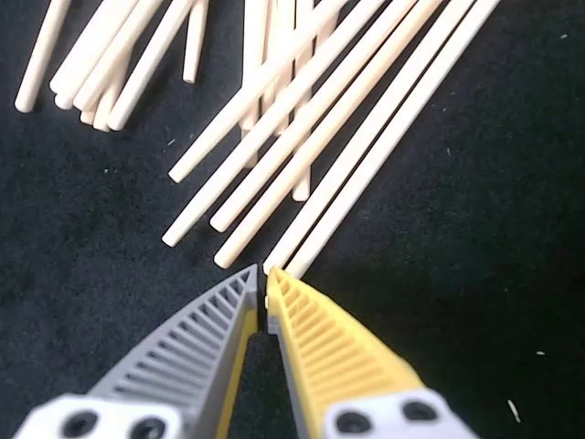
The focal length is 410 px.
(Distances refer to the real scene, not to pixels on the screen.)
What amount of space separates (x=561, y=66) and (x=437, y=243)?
6.6cm

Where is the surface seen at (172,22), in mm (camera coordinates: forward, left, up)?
(143, 38, 65)

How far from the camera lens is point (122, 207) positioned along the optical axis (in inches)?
5.81

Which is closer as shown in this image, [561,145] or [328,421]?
[328,421]

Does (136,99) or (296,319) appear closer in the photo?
(296,319)

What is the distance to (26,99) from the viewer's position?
0.154 meters

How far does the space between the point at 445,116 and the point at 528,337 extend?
2.80 inches

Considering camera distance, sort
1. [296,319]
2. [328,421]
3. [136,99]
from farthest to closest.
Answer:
[136,99] > [296,319] > [328,421]

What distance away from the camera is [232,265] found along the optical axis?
141 mm

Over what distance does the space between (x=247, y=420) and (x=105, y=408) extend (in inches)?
2.94

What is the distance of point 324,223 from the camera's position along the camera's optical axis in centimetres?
13.2

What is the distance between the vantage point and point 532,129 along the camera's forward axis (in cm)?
12.7

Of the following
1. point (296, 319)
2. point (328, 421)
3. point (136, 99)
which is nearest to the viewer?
point (328, 421)

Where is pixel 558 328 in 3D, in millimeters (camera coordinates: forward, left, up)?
(123, -81, -34)

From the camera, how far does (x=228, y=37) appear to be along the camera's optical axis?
0.145 m

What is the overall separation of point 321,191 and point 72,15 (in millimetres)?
114

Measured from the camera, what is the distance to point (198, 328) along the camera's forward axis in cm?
10.0

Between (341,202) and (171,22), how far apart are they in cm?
8.4

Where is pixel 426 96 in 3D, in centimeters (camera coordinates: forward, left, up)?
(13.0, -4.5, 3.6)

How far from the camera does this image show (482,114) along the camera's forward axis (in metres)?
0.130

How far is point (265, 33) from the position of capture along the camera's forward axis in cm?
13.9

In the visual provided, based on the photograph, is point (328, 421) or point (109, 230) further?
point (109, 230)

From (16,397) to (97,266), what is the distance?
57mm
